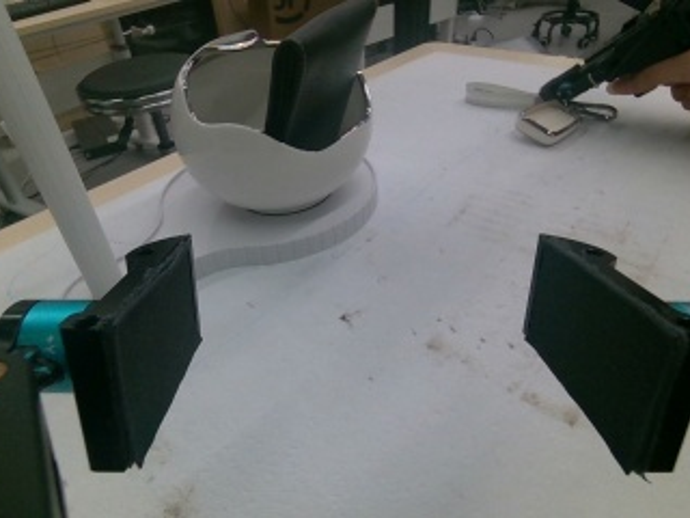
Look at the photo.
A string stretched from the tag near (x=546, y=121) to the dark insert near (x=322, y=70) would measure 25 cm.
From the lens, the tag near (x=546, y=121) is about 43 cm away.
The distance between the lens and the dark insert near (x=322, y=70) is 26 cm.
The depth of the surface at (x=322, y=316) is 27 cm.
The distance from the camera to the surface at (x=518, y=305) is 27 cm.
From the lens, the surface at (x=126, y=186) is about 41 cm away.
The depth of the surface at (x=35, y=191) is 176 cm.
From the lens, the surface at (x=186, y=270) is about 9 cm away.
